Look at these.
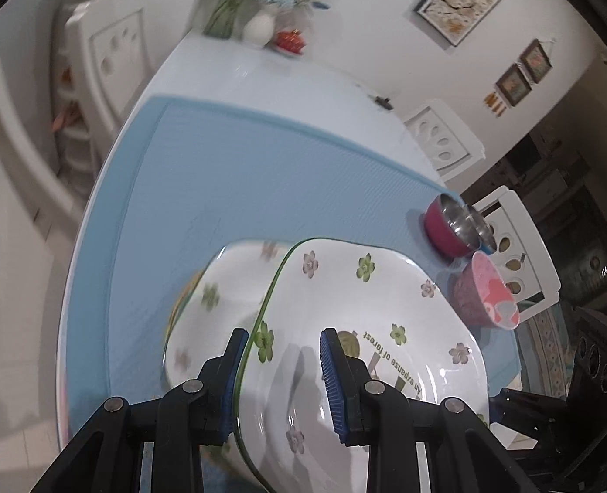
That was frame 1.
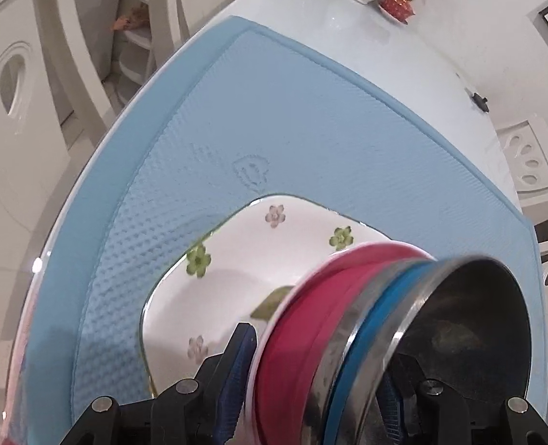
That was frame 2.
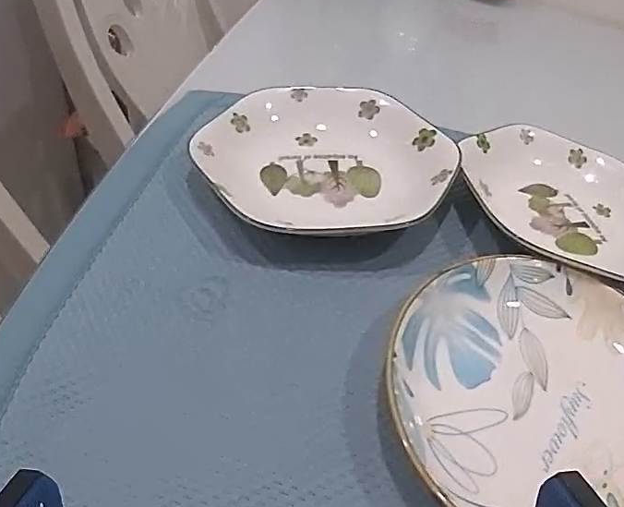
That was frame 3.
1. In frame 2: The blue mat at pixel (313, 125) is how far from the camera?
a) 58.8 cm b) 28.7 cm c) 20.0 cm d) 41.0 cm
b
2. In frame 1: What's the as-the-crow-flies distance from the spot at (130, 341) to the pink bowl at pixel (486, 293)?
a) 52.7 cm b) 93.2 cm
a
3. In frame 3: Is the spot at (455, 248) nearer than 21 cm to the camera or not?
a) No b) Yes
a
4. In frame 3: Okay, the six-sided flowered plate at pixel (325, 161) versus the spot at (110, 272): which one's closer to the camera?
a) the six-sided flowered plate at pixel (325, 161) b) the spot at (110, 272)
b
